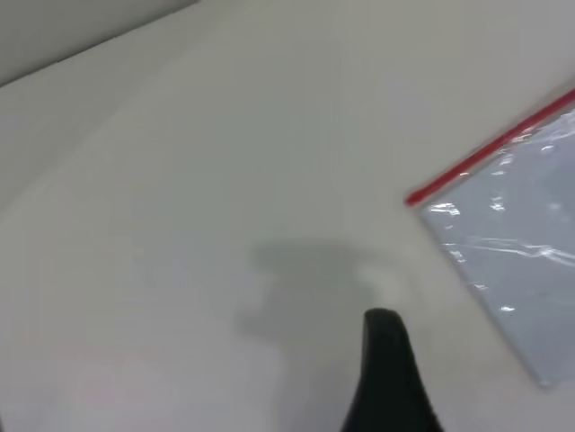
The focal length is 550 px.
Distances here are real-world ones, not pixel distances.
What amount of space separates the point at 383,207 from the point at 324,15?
0.22 m

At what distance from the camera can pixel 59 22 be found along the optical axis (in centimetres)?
57.8

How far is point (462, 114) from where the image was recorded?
0.58 metres

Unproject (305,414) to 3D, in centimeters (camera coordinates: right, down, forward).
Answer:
(1.2, 19.5, 56.2)

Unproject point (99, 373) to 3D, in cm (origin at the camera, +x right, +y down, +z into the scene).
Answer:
(-20.5, 15.9, 58.6)

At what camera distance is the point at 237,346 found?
22.70 inches

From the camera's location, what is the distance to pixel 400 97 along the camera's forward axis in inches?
23.08

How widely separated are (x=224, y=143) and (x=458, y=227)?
264 mm

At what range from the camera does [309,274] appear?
1.896ft

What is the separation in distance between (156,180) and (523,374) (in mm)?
428

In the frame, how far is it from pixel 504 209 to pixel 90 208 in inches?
17.28

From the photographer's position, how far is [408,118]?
0.58 meters

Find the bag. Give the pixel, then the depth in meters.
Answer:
(521, 262), 0.559 meters

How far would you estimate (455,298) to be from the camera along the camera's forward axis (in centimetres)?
56.2

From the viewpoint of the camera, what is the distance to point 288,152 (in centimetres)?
59.2
